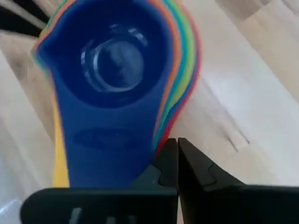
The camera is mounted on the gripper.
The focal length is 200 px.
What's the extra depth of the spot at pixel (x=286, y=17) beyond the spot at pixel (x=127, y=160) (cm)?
4.5 cm
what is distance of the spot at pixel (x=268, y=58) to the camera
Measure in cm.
14.7 cm
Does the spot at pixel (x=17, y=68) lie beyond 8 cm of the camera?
Yes
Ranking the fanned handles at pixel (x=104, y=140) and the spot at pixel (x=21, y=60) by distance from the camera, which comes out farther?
The spot at pixel (x=21, y=60)
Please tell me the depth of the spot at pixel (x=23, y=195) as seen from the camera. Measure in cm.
17.5 cm
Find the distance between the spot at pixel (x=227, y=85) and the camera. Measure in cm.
15.1 cm
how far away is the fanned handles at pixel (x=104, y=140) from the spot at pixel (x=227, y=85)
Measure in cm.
10.0 cm
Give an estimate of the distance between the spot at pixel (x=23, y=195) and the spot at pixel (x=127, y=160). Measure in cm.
13.0 cm
